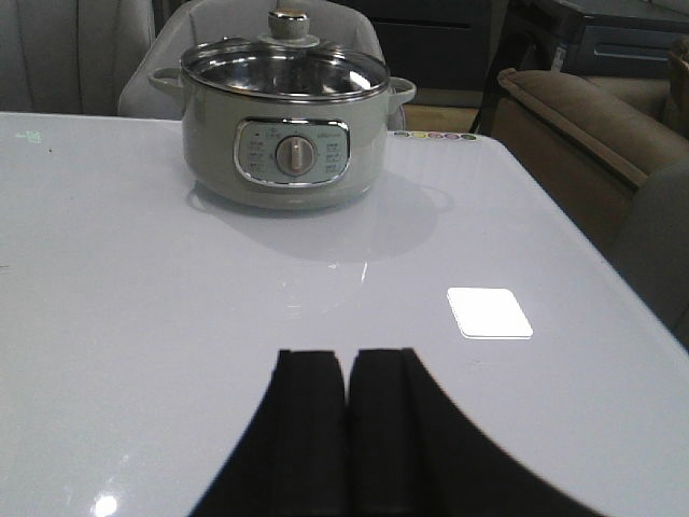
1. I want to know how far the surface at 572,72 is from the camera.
about 1723 mm
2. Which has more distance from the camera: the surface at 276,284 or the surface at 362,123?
the surface at 362,123
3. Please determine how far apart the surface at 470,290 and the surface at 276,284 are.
about 189 mm
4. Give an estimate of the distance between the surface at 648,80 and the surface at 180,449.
about 1843 mm
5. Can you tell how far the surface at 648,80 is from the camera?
about 1690 mm
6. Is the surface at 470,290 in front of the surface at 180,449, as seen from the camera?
nope
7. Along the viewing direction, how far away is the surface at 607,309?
about 514 mm
